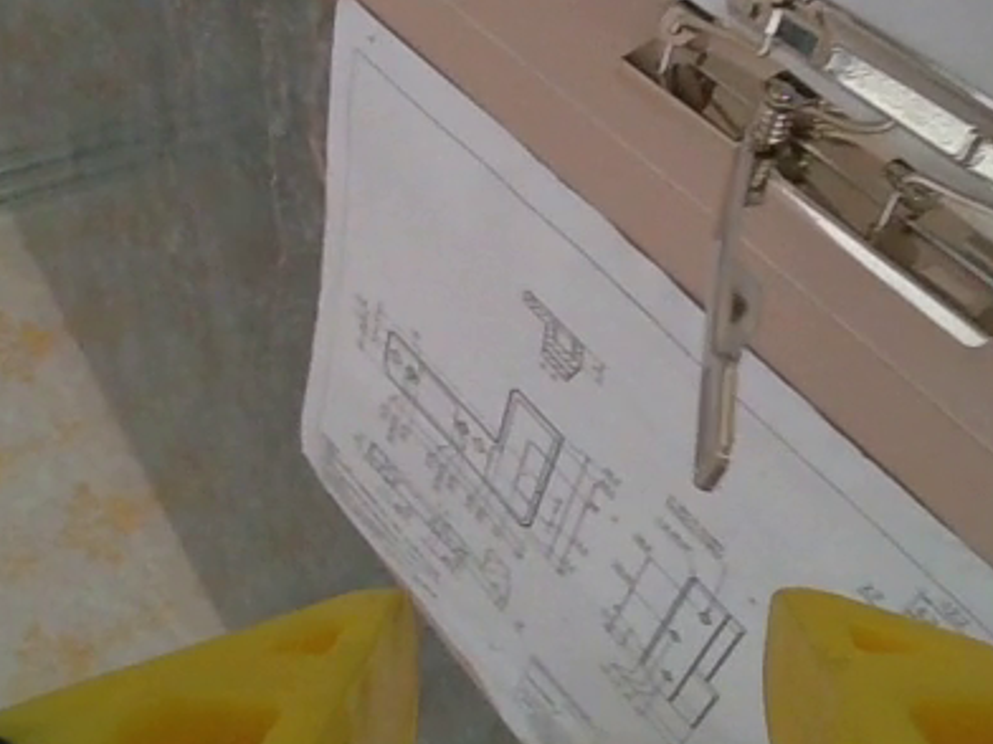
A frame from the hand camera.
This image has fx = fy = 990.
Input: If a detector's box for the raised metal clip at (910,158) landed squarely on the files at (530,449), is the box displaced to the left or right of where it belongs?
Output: Left
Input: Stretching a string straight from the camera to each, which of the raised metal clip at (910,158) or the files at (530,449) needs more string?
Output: The files
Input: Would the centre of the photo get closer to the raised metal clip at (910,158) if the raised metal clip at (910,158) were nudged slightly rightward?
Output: No
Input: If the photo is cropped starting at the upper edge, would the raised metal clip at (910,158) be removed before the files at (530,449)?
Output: Yes
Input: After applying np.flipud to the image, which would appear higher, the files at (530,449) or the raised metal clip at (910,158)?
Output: The files
